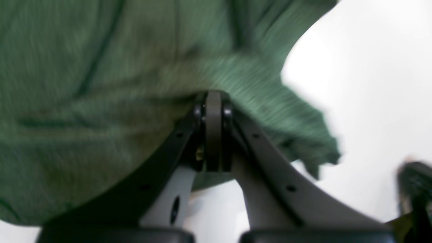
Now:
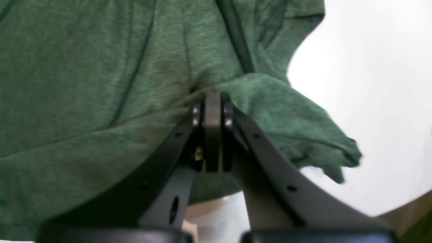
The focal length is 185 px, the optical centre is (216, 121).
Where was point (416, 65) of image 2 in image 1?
[399, 105]
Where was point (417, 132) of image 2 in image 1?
[383, 168]
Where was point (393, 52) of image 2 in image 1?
[383, 88]
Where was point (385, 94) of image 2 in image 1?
[366, 128]
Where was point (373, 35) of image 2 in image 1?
[369, 67]
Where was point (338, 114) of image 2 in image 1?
hidden
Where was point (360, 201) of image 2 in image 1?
hidden
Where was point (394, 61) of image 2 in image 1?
[381, 97]
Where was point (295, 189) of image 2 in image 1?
on the gripper
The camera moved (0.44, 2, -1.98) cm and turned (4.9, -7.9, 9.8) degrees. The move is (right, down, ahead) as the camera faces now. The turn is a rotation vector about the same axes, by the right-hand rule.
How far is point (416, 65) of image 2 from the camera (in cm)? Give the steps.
Match in image 1: (399, 105)
Lens distortion: too large to triangulate
Estimated depth ≈ 17.2 cm
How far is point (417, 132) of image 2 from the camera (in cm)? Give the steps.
Match in image 1: (383, 168)
Lens distortion: too large to triangulate
Estimated depth ≈ 17.7 cm
